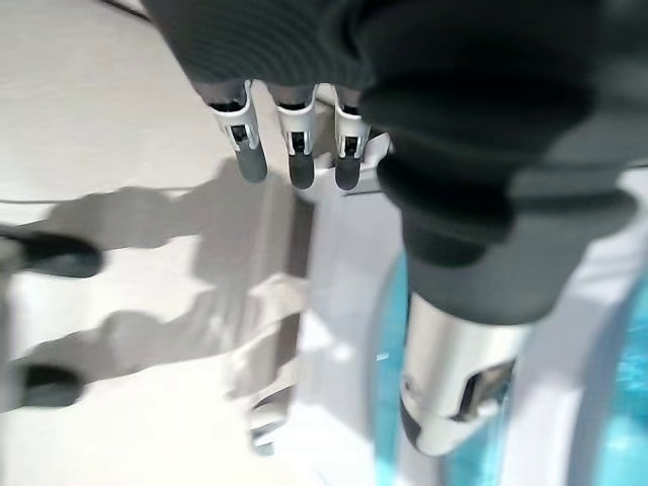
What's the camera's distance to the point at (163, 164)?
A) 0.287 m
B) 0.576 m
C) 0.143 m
B
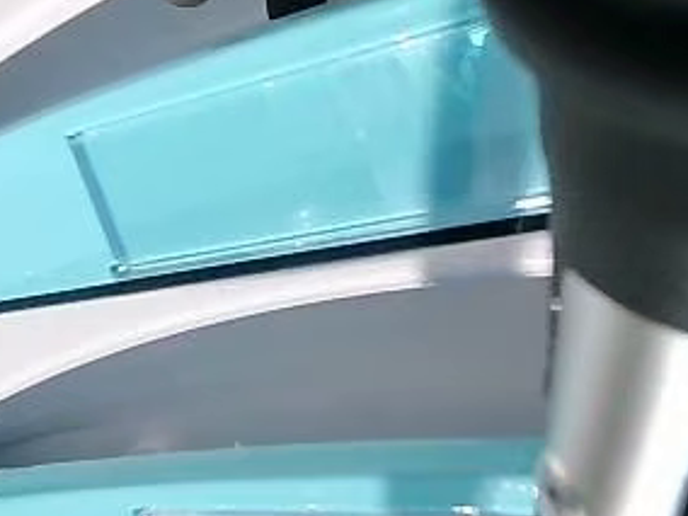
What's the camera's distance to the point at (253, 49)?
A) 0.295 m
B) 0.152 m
B
